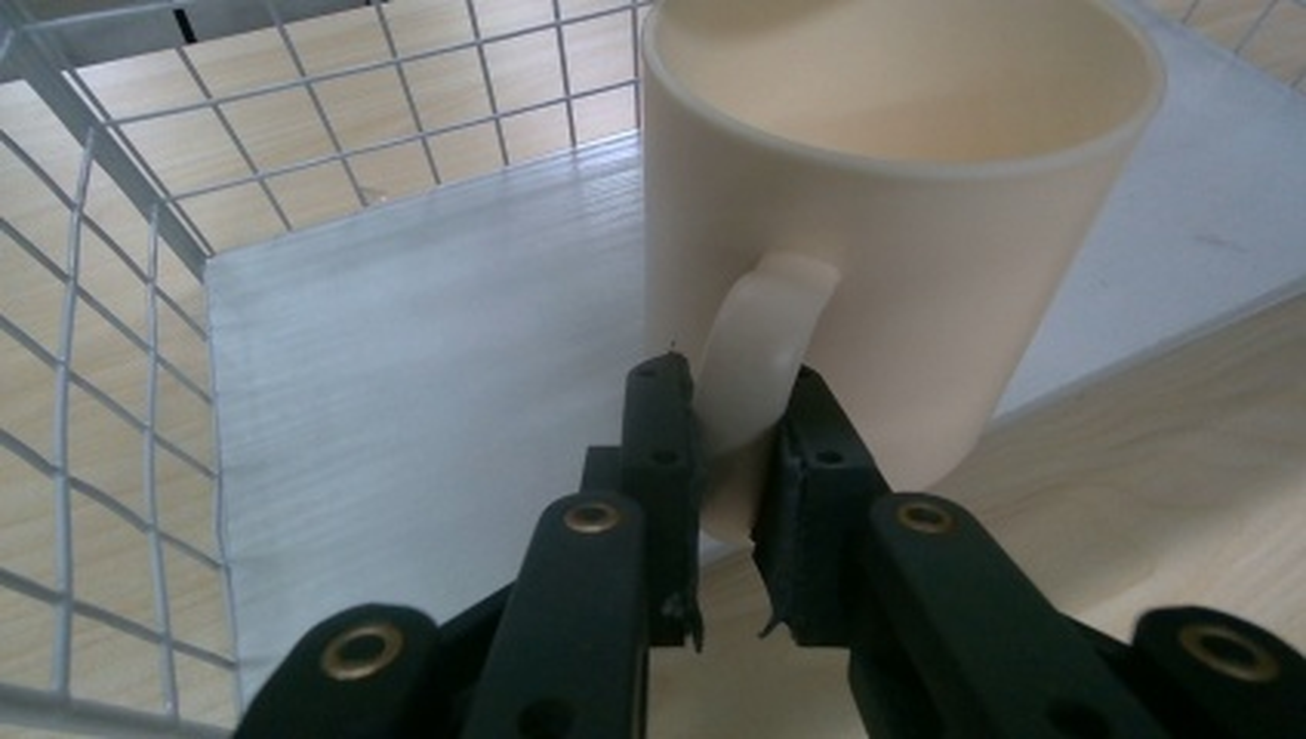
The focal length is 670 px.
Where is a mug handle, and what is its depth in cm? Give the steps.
Location: (774, 306)
Edge pixels: (698, 375), (785, 405)
Apparent size = √((785 − 698)² + (405 − 375)²) = 92 px
Real size ≈ 1.2 cm
Depth = focal length × real size / apparent size = 670 × 1.2 / 92 = 8.7 cm
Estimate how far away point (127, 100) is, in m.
0.282
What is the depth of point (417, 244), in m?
0.216
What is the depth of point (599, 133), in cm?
25.9
